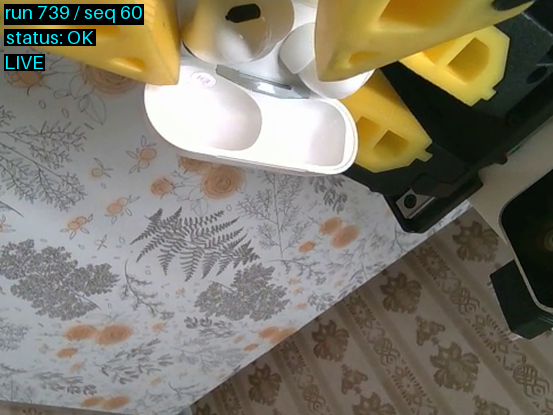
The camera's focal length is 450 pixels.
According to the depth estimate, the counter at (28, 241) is 0.36 m from the camera.
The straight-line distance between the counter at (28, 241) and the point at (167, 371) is 0.33 m.
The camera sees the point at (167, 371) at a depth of 0.62 m.
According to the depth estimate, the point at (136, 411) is 0.66 m from the camera.
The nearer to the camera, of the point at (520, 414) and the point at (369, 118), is the point at (369, 118).
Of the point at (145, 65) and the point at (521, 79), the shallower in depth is the point at (145, 65).
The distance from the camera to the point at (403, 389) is 0.66 m.
